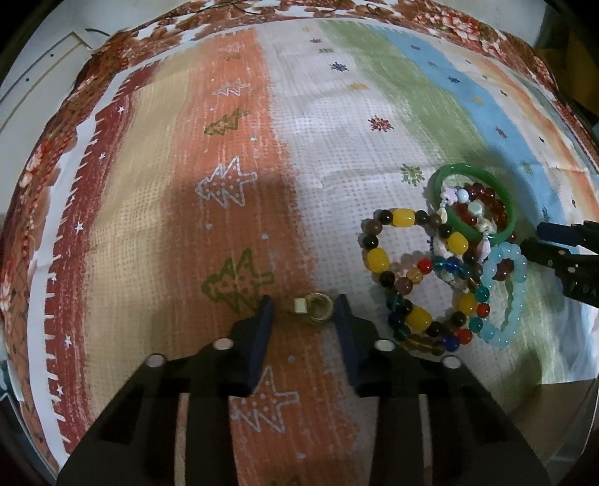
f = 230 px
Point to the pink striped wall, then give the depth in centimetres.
not in this picture

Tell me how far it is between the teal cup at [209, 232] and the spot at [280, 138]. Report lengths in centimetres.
no teal cup in view

Where in the image do you see the striped patterned cloth, and how far from the camera (in centimetres)?
[337, 131], 16.7 cm

